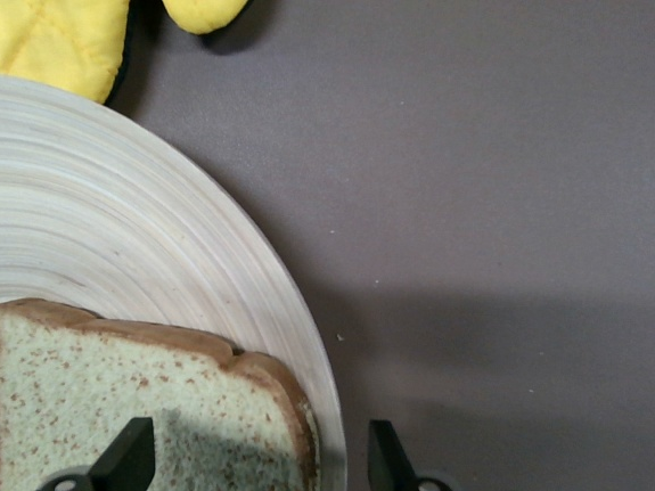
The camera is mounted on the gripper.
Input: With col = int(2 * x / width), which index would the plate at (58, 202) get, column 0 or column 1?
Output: column 0
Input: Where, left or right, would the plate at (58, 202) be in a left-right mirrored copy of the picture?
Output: right
